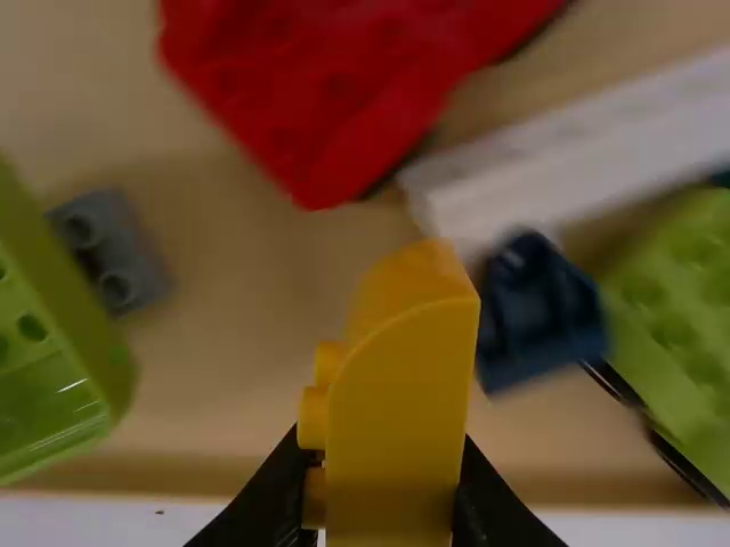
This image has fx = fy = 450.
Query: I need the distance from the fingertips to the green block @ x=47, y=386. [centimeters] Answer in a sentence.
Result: I'd put it at 6.9 centimetres.
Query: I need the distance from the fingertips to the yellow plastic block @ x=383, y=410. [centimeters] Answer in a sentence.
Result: I'd put it at 3.1 centimetres.
